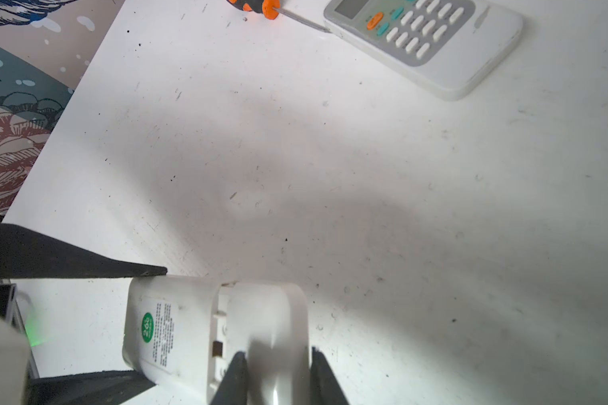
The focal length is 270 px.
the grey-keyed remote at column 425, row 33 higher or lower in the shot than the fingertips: higher
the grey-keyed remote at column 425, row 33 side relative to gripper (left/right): right
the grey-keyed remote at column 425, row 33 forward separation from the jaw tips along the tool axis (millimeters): 145
